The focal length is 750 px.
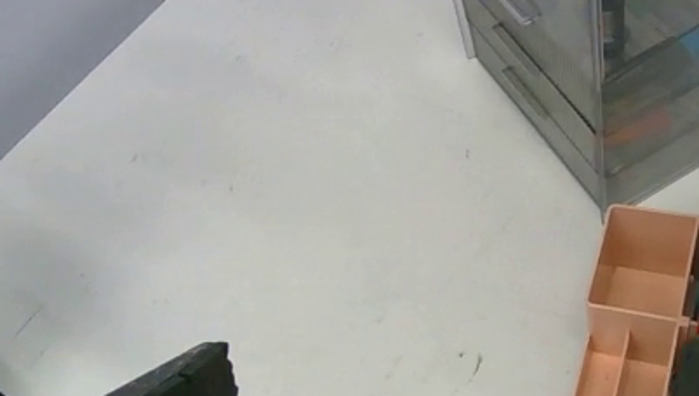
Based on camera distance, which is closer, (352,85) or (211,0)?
(352,85)

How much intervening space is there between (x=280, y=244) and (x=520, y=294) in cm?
23.3

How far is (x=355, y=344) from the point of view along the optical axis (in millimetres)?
623

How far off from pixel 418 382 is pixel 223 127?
376 millimetres

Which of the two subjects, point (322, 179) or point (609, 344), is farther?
point (322, 179)

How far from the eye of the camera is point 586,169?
1.968ft

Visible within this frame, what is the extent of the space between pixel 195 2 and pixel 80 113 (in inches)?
7.68

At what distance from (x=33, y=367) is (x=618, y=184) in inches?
21.38

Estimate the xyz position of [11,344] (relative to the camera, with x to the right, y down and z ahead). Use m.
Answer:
(-0.312, 0.139, 0.742)

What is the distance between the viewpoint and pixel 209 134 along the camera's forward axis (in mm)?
828

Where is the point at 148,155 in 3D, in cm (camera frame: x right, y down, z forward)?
(-20.8, -4.3, 83.7)

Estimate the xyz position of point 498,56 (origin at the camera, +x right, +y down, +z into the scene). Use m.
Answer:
(0.136, -0.128, 0.681)

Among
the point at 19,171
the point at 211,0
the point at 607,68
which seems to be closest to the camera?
the point at 607,68

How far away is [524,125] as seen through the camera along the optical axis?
70.3cm

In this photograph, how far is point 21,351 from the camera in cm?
73.3

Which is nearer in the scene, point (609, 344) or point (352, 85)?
point (609, 344)

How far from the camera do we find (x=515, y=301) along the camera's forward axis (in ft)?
1.963

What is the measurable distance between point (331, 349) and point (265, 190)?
19.7 centimetres

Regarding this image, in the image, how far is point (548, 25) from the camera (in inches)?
20.50

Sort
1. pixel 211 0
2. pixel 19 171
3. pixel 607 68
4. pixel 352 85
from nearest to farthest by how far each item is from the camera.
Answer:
1. pixel 607 68
2. pixel 352 85
3. pixel 19 171
4. pixel 211 0

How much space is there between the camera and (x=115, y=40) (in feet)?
3.299

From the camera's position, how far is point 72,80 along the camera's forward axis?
0.979m

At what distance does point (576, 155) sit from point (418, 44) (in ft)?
0.869
